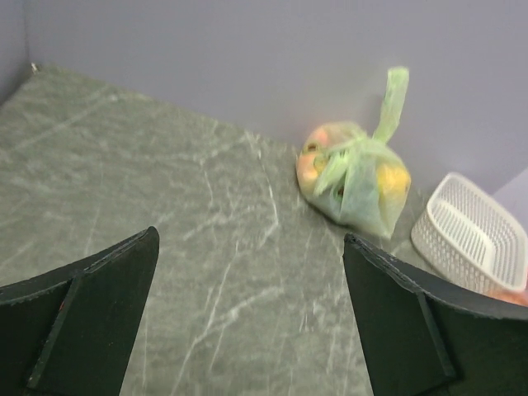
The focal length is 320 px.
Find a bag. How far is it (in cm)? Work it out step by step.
Pixel: (352, 177)
Opposite edges: (299, 155), (394, 152)
Size in pixels = sqrt((394 - 299)^2 + (155 - 152)^2) = 95 px
Physical size: about 18.8 cm
Distance from the camera = focal length * physical size / size in pixels = 320 * 18.8 / 95 = 63.3 cm
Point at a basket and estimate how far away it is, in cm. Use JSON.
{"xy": [464, 233], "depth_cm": 84.7}
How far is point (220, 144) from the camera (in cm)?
66.6
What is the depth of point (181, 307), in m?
0.409
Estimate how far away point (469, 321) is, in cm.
5.9
